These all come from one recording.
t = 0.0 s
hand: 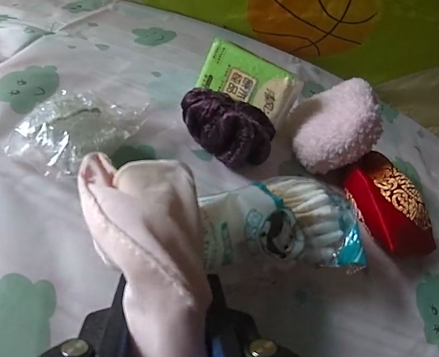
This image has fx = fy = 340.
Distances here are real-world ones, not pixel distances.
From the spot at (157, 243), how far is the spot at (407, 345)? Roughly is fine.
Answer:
About 167 mm.
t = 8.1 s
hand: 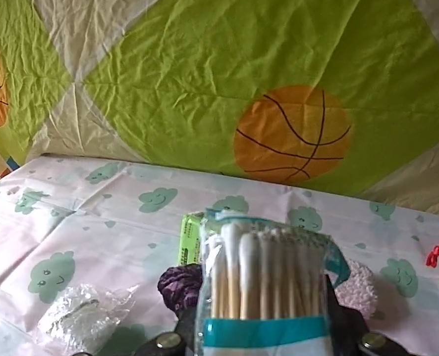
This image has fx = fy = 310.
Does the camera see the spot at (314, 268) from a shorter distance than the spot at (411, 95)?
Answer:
Yes.
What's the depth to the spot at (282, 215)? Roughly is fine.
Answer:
About 365 mm.
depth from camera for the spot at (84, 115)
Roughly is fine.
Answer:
About 428 mm.
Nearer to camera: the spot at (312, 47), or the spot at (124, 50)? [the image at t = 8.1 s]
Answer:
The spot at (312, 47).
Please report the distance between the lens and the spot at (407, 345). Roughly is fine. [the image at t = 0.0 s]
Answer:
About 158 mm.
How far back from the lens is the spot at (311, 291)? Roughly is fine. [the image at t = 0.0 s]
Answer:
About 165 mm.
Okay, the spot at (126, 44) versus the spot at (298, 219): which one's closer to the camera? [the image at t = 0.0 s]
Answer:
The spot at (298, 219).
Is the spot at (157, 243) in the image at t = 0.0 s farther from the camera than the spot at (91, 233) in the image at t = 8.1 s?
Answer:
No.
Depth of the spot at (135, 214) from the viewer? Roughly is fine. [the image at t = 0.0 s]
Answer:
About 96 mm.
